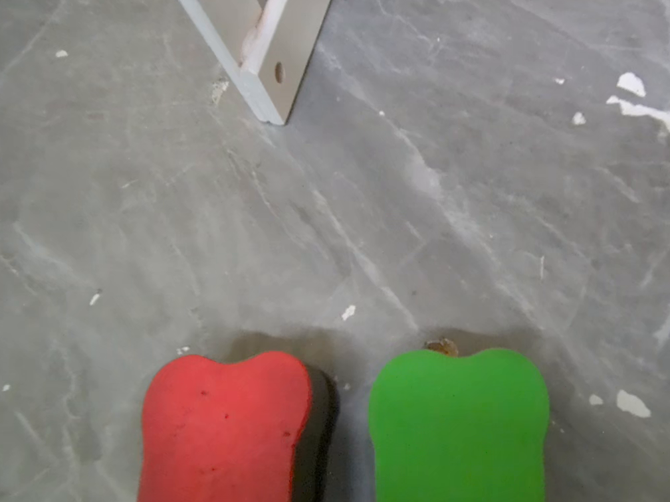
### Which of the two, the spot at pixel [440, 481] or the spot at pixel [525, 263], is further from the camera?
the spot at pixel [525, 263]

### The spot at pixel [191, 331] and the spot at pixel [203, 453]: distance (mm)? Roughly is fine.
42 millimeters

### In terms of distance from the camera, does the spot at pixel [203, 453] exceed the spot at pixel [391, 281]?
no

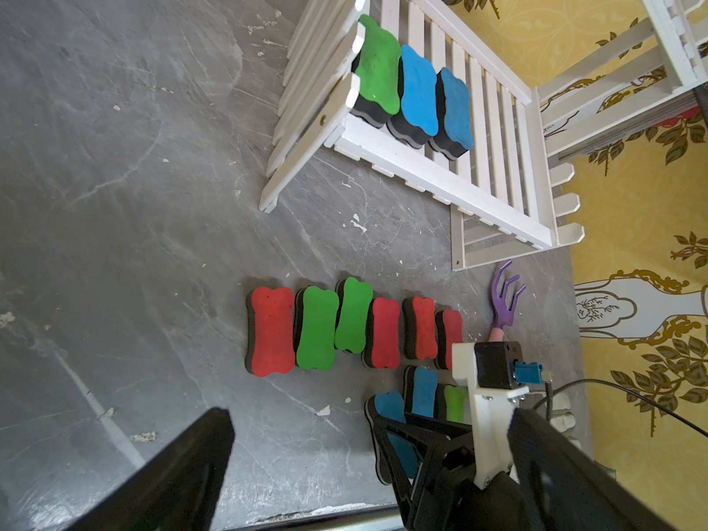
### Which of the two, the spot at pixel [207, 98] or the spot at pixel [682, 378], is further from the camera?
the spot at pixel [682, 378]

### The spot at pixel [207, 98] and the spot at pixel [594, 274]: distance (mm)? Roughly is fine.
861 millimeters

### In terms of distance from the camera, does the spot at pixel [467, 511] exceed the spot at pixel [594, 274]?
no

